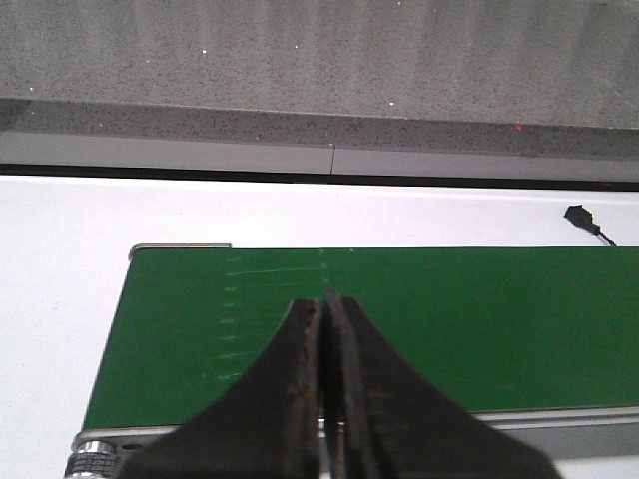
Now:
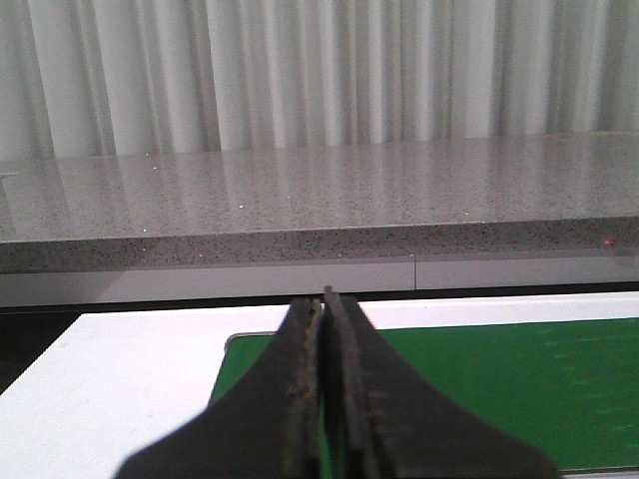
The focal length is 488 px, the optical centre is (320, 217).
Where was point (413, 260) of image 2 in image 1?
[332, 149]
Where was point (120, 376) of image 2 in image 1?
[19, 259]
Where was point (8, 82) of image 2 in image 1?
out of view
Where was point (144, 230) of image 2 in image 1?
[30, 87]
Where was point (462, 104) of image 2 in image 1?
out of view
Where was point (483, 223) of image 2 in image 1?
[406, 119]
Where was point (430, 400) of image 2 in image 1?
on the gripper
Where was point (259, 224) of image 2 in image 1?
[168, 93]
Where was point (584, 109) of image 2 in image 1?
out of view
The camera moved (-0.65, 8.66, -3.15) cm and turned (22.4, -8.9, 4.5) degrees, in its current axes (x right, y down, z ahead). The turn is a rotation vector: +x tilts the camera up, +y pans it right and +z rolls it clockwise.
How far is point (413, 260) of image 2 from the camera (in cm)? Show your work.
Match in image 1: (332, 149)
Lens distortion: small
Without the rotation = (332, 149) rotated by (-22.4, 8.9, -4.5) degrees = (413, 340)
Disparity in y = 340 − 260 = 80 px
Pixels from centre = 340 − 217 = 123 px
Depth = (focal length × move down − pixels from centre × move ahead) ÷ disparity = (488 × 8.66 − 123 × (-3.15)) ÷ 80 = (4226.08 − (-387.45)) ÷ 80 = 4613.53 ÷ 80 = 57.7 cm
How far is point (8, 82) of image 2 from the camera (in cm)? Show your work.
Match in image 1: out of view, so can't triangulate
Estimated depth ≈ 114.7 cm
